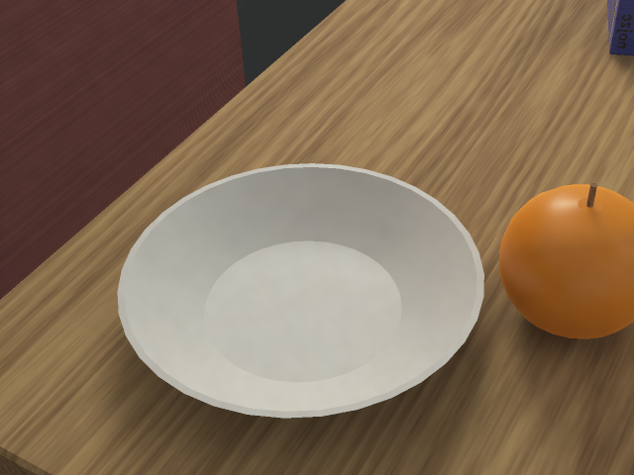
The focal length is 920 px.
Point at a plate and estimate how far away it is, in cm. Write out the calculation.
Location: (300, 290)
Opposite edges: (117, 299), (484, 281)
Size in the image = √((484 − 117)² + (299 − 281)²) = 367 px
Real size ≈ 15.2 cm
Depth = focal length × real size / size in the image = 920 × 15.2 / 367 = 38.1 cm
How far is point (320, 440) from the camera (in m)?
0.35
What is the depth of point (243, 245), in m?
0.43
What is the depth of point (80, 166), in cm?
98.2
